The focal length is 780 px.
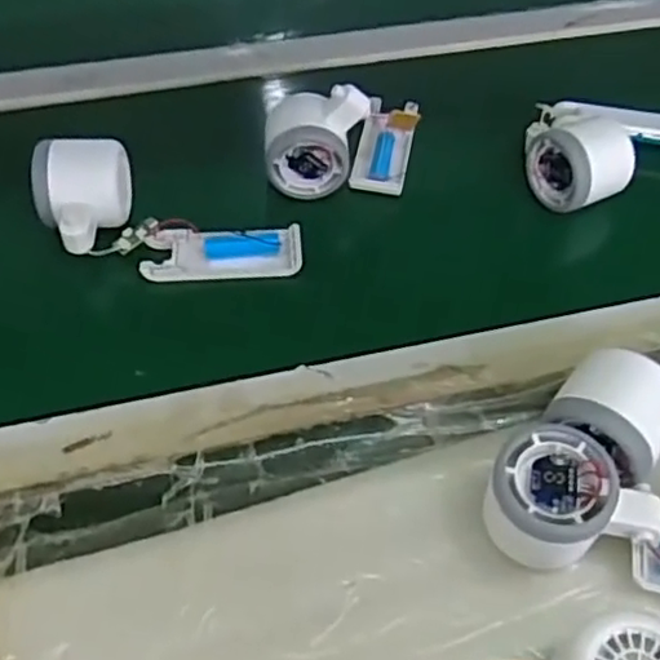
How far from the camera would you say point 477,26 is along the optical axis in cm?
70.8

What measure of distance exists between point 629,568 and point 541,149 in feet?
0.99

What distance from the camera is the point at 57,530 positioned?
40.6 cm

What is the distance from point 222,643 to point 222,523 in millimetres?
61

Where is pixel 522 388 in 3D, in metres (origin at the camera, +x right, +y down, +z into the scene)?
(0.114, 0.034, 0.463)

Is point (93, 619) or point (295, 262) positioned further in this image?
point (295, 262)

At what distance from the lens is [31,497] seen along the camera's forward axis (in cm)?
41.3

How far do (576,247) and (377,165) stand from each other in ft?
0.53

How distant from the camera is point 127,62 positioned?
0.66m

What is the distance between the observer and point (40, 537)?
0.40 meters

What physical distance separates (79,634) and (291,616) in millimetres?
100

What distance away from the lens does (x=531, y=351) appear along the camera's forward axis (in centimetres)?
48.6

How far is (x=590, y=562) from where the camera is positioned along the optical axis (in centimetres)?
39.3

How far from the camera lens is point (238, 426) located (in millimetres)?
444

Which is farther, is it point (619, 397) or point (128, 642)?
point (619, 397)

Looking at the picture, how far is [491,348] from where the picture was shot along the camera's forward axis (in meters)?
0.49

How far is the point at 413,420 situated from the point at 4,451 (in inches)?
9.04

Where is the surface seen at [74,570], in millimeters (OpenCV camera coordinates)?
(-128, 120, 391)

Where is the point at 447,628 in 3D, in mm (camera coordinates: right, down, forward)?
(57, 145, 378)

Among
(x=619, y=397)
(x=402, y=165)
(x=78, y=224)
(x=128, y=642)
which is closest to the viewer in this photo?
(x=128, y=642)

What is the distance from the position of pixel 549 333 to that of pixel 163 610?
286mm

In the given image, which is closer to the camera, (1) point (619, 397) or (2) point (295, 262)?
(1) point (619, 397)

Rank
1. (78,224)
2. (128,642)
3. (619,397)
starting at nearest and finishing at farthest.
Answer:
(128,642), (619,397), (78,224)
